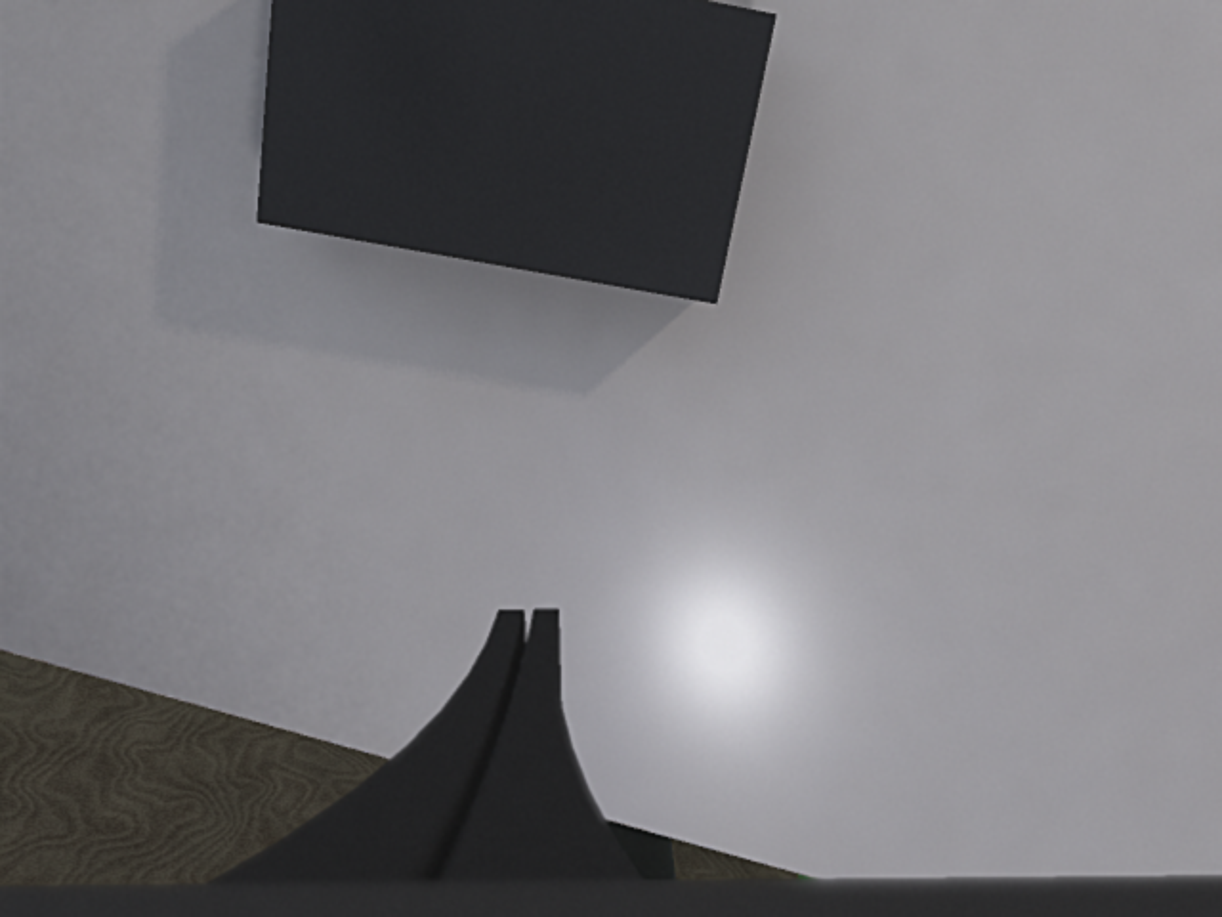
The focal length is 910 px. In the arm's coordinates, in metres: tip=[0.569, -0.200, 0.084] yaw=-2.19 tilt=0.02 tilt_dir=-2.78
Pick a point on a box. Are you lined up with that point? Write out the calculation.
Box: pixel (518, 130)
Spot straight below the gripper: (564, 419)
Error right in the picture ≈ -0.007 m
Error up in the picture ≈ 0.068 m
Picture right, in the arm's axes = (cos(yaw), sin(yaw)) = (cos(-2.19), sin(-2.19)) = (-0.580, -0.814)
Picture up, in the arm's axes = (-sin(yaw), cos(yaw)) = (0.814, -0.580)
Move = error right × picture right + error up × picture up = -0.007 × (-0.580, -0.814) + 0.068 × (0.814, -0.580) = (0.059, -0.034) m
New position = tip + move = (0.569, -0.200) + (0.059, -0.034) = (0.628, -0.234) m
Distance to move = √(0.059² + (-0.034)²) = 0.068 m
Lined up (within 0.02 m)? 0.068 ≥ 0.02, so no
